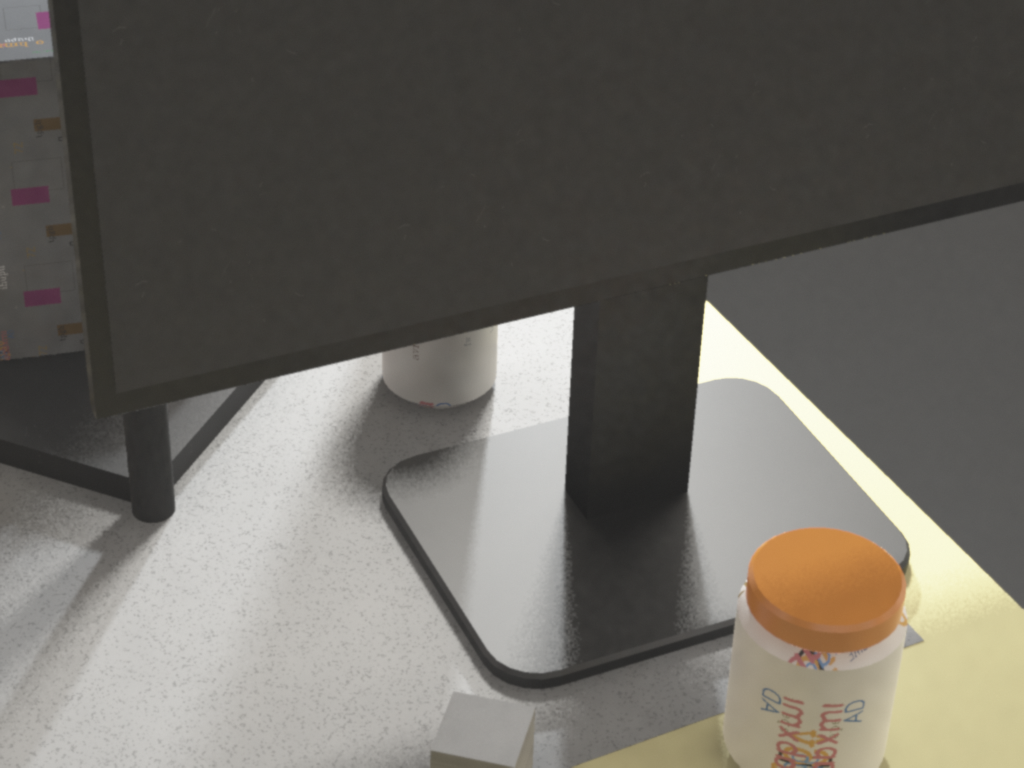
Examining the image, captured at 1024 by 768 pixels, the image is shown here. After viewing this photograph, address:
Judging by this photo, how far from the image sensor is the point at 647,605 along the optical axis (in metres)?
1.02

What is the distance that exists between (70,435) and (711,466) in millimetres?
318

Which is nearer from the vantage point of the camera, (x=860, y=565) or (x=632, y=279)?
(x=860, y=565)

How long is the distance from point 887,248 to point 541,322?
1.48 metres

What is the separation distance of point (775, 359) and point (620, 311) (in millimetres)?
1459

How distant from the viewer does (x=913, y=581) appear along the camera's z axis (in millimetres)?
1057

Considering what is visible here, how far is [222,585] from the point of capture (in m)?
1.04

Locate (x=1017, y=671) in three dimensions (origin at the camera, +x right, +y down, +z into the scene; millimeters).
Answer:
(229, 130, 1009)

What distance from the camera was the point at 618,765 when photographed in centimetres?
95.5

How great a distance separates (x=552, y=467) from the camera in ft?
3.62

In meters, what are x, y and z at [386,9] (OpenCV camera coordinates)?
(-0.048, -0.143, 0.852)

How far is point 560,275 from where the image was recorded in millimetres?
964

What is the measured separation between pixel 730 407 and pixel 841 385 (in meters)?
1.28

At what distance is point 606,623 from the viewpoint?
39.85 inches

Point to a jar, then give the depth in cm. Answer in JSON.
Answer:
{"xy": [815, 653], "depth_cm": 89.4}

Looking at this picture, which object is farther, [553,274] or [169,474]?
[169,474]

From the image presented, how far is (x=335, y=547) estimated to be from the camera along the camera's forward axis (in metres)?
1.06

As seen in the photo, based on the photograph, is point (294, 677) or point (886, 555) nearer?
point (886, 555)
